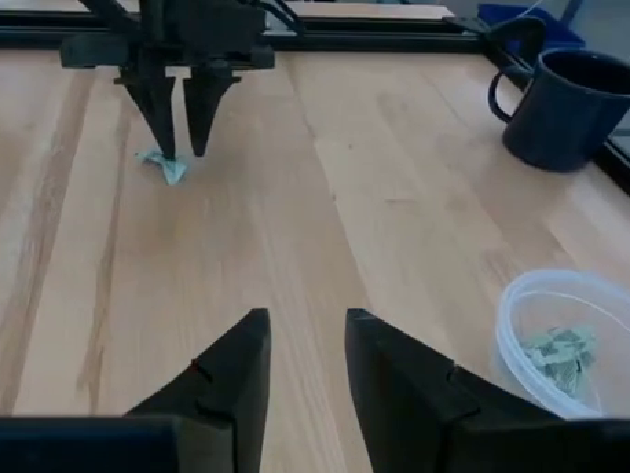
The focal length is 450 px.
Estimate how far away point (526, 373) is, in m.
0.250
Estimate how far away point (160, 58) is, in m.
0.347
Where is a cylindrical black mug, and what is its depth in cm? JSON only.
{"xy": [577, 96], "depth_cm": 40.9}
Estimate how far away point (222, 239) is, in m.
0.361
